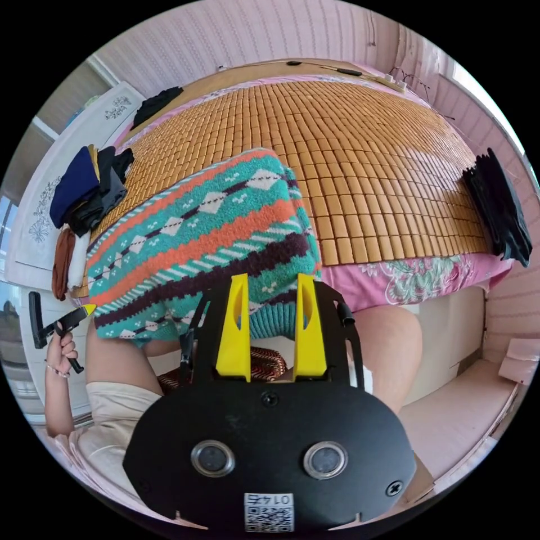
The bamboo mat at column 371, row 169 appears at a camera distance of 230 mm.
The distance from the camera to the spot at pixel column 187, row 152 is 323 mm.
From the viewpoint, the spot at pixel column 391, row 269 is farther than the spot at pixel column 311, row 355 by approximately 141 mm.
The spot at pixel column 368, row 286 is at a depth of 212 mm.
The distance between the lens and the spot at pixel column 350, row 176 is 232 mm.
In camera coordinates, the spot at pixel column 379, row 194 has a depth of 220 mm.
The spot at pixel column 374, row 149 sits 237 mm from the camera.
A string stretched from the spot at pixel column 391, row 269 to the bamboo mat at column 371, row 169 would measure 199 mm.
